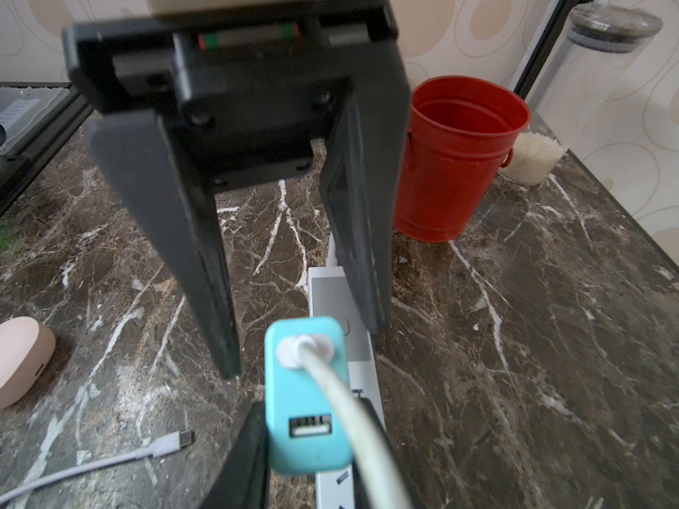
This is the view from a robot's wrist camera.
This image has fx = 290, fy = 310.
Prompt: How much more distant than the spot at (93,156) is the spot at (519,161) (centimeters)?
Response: Along the optical axis, the spot at (519,161) lies beyond the spot at (93,156) by 30 centimeters.

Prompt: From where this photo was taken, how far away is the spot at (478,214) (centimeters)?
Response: From the viewpoint of this photo, the spot at (478,214) is 34 centimeters away.

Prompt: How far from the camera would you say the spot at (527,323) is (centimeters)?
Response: The depth at the spot at (527,323) is 27 centimeters.

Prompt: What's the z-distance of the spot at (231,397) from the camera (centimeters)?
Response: The camera's distance to the spot at (231,397) comes out to 20 centimeters.

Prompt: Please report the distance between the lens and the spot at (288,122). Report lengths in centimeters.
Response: The spot at (288,122) sits 10 centimeters from the camera.

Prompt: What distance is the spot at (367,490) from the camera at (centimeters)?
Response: The camera sees the spot at (367,490) at a depth of 6 centimeters.

